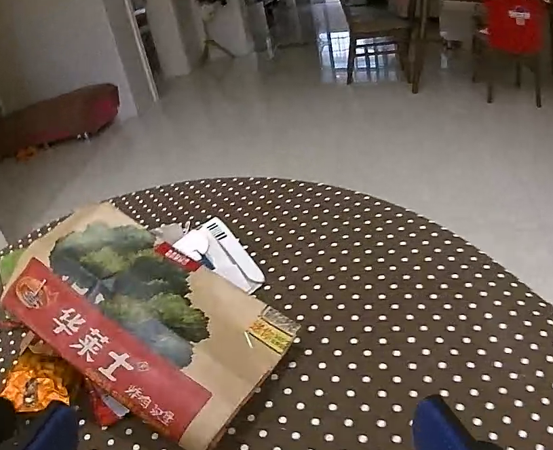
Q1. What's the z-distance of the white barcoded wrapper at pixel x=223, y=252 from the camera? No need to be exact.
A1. around 28 cm

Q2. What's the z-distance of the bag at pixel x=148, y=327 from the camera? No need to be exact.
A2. around 21 cm

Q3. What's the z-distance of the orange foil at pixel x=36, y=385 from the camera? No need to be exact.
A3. around 21 cm

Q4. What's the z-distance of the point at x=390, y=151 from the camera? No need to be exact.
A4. around 208 cm

